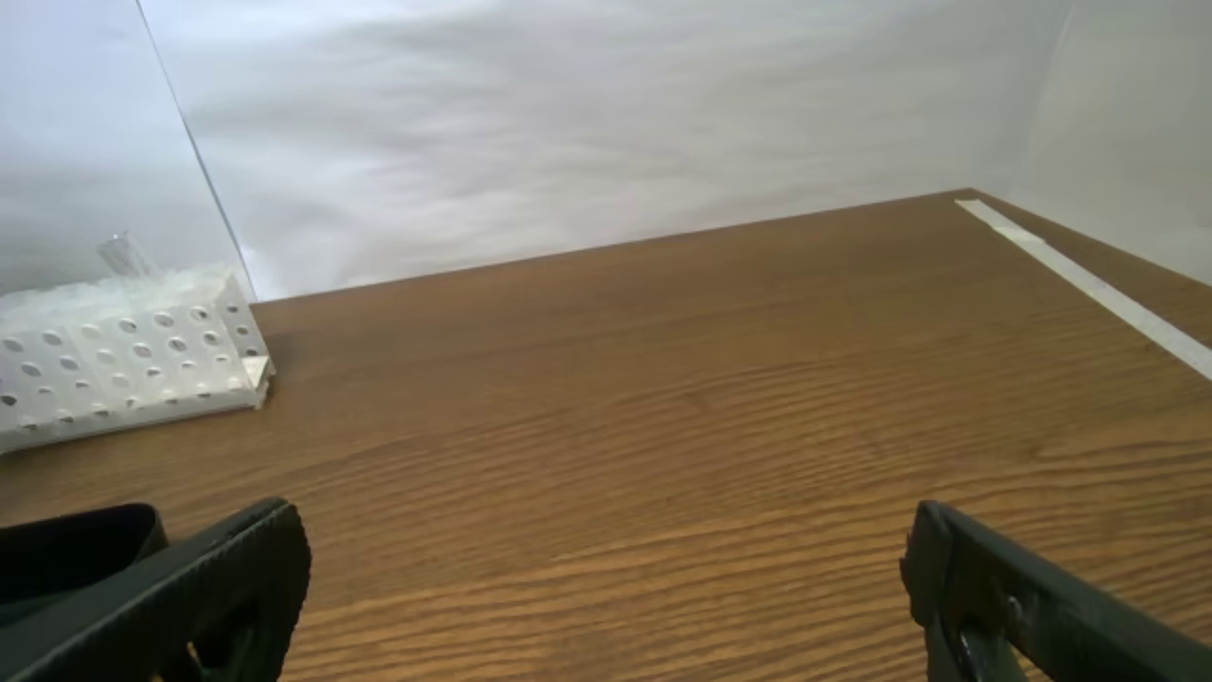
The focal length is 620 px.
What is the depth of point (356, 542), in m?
0.334
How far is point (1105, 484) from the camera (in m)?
0.325
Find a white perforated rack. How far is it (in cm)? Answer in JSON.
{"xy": [127, 351], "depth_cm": 41.8}
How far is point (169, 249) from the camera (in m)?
0.564
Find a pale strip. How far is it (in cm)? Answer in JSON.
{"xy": [1133, 313], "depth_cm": 46.2}
